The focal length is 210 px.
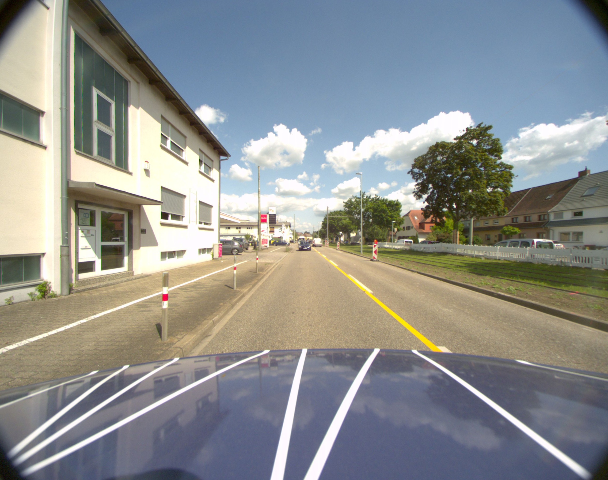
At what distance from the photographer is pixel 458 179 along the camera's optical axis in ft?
66.8

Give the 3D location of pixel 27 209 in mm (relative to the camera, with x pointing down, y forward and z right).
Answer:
(-706, 4592, -5964)

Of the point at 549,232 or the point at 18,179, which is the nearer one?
the point at 18,179

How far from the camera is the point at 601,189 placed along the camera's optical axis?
83.9ft

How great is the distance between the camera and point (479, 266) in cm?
1340

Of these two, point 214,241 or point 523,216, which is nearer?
point 214,241

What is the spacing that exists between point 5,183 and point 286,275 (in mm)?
8101

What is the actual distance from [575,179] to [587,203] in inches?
260

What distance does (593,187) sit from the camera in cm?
2642

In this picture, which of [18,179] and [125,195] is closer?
[18,179]

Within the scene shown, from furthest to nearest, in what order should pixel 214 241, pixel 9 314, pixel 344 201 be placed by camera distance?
1. pixel 344 201
2. pixel 214 241
3. pixel 9 314

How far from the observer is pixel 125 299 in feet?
17.7

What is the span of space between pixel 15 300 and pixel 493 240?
51.0 m

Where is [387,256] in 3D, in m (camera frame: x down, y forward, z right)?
(1.41, 21.09, 8.17)

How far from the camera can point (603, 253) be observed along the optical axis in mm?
10564

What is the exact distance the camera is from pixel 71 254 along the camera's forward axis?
5.45 meters

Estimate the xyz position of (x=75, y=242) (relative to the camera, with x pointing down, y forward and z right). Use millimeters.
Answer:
(12, 5678, -6115)

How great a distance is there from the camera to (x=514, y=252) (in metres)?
15.1

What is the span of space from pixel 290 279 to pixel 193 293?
152 inches

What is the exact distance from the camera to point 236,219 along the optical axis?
110ft

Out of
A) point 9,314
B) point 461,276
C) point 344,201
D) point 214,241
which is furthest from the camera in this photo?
point 344,201

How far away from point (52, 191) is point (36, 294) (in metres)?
2.33

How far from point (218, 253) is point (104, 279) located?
739 cm
